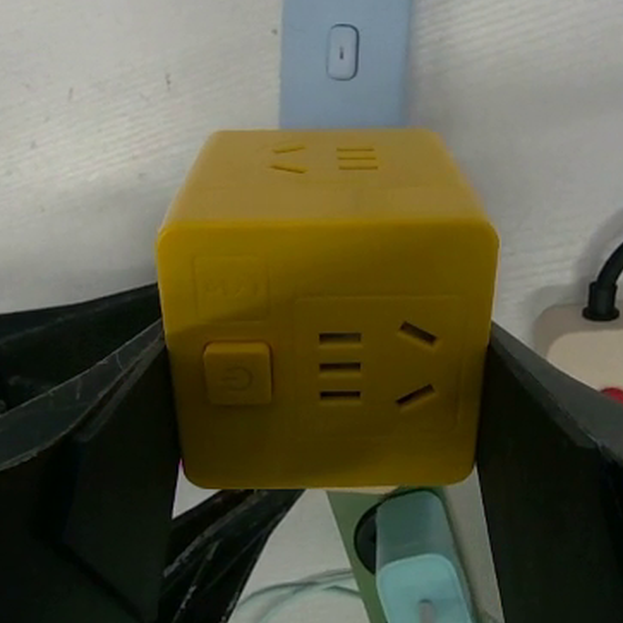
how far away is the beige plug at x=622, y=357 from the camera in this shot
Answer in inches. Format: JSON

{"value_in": 9.6}

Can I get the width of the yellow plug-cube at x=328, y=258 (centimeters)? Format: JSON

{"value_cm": 5.8}

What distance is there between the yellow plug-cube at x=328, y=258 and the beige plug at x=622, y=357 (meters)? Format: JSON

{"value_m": 0.170}

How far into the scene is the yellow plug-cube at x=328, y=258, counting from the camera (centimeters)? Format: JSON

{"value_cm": 11.5}

